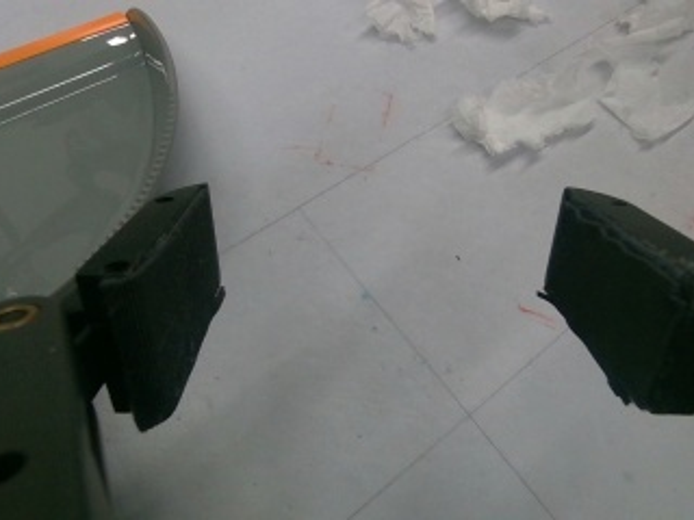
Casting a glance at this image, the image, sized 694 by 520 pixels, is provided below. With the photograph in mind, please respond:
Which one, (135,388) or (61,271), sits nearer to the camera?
(135,388)

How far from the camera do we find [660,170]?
0.186 metres

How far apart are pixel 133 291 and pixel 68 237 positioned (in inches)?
4.72

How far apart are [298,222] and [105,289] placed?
0.351 ft

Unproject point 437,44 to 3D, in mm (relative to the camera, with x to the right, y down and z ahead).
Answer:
(42, -101, 218)

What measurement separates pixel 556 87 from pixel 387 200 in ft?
0.317

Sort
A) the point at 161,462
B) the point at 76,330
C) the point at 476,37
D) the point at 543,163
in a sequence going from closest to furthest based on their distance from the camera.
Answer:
1. the point at 76,330
2. the point at 161,462
3. the point at 543,163
4. the point at 476,37

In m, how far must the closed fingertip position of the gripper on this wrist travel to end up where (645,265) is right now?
0.053

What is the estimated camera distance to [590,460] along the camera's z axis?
138mm

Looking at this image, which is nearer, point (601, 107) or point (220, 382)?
point (220, 382)

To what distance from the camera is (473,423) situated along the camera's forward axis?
0.468ft

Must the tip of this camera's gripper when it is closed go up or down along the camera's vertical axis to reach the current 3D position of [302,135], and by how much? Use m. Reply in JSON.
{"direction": "up", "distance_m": 0.047}

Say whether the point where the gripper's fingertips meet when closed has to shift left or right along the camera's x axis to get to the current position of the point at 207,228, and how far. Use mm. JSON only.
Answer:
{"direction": "left", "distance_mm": 37}

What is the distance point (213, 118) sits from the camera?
0.198 meters

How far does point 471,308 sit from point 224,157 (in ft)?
0.366

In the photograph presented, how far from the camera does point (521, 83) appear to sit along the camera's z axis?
0.671ft

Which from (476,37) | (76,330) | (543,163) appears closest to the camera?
(76,330)

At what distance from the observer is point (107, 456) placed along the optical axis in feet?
0.451

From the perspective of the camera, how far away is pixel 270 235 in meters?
0.172

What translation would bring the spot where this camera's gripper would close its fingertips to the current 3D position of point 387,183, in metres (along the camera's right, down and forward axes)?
(0.009, -0.025, 0.075)

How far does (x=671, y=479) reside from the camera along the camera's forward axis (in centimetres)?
13.5

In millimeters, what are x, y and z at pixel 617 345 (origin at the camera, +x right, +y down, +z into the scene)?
(50, 16, 87)

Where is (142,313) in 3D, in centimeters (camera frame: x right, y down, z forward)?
(-3.2, 0.8, 7.4)

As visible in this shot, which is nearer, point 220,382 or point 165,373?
point 165,373

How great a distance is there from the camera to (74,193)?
0.587 ft

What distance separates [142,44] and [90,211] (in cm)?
8.5

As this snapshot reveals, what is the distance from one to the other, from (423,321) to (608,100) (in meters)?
0.133
